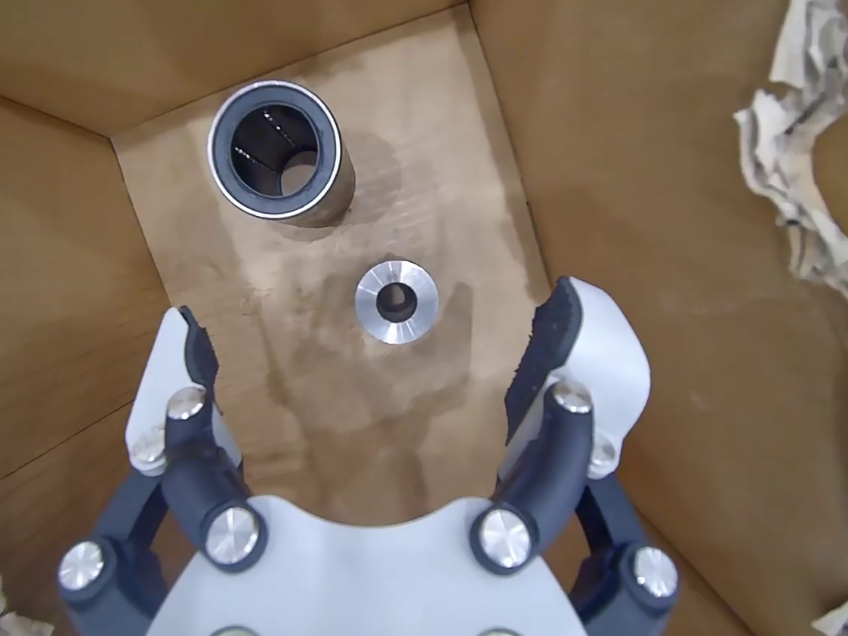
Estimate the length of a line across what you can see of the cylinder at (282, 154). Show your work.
Real size ≈ 5.2 cm
Edges: (271, 221), (294, 83)
Apparent size = √((294 - 271)² + (221 - 83)²) = 140 px
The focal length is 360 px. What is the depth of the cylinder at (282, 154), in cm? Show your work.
Depth = focal length · real size / apparent size = 360 · 5.2 / 140 = 13.4 cm
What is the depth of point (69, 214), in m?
0.158
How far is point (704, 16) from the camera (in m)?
0.071
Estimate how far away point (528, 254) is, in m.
0.203
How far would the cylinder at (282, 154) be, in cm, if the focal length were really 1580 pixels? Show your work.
Depth = focal length · real size / apparent size = 1580 · 5.2 / 140 = 58.7 cm
